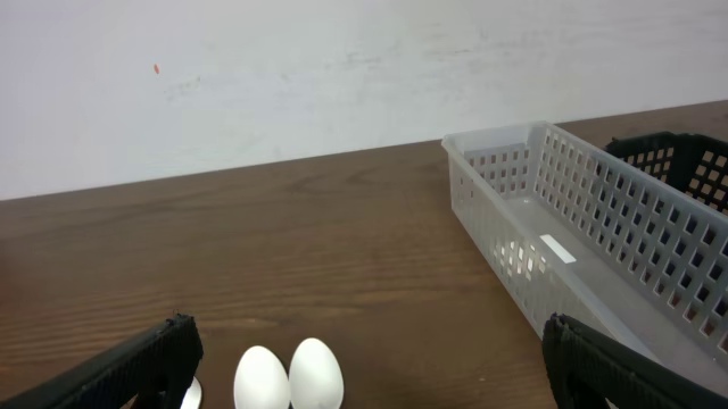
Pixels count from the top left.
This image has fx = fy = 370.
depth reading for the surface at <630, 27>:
0.58 metres
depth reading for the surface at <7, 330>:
0.34 metres
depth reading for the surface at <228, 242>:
0.43 metres
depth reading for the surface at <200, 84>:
0.53 metres
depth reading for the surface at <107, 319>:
0.34 metres
